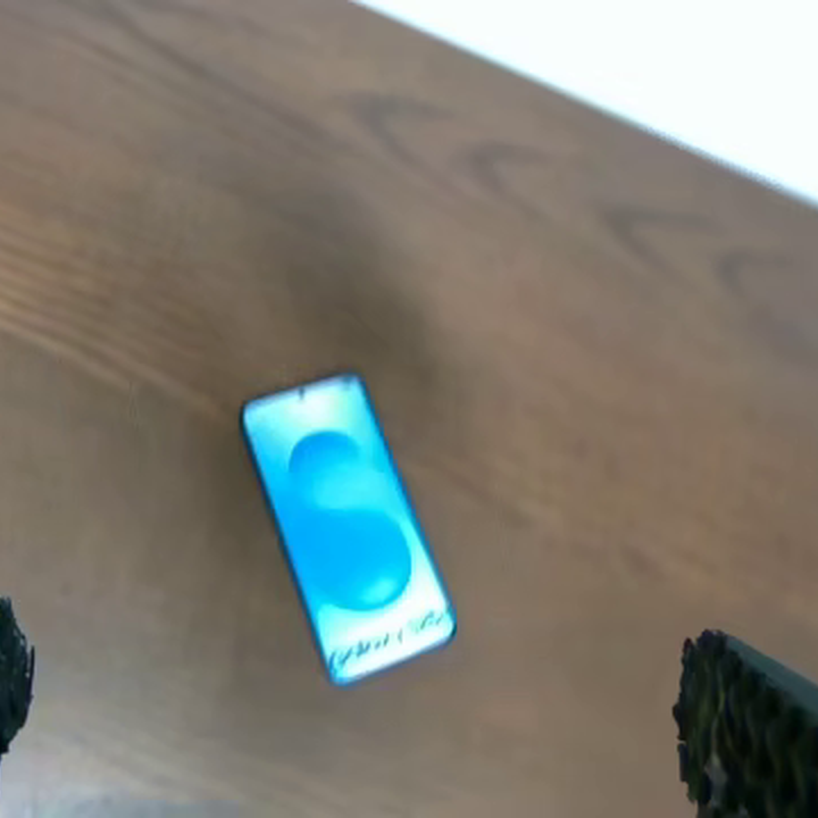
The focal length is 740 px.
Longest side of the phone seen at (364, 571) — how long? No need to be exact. 16 centimetres end to end.
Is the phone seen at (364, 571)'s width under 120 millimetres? yes
